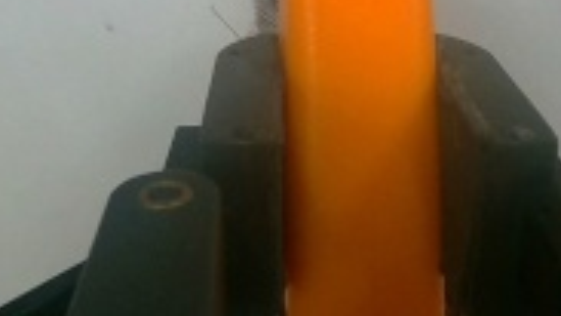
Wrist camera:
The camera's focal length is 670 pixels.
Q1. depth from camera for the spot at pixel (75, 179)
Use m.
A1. 0.189 m

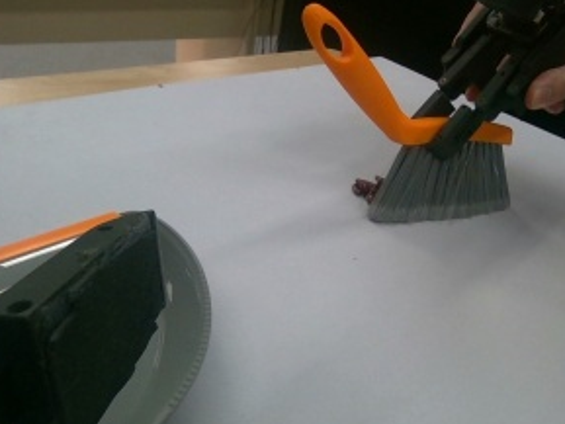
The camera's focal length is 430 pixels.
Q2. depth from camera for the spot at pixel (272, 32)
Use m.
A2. 1.835 m

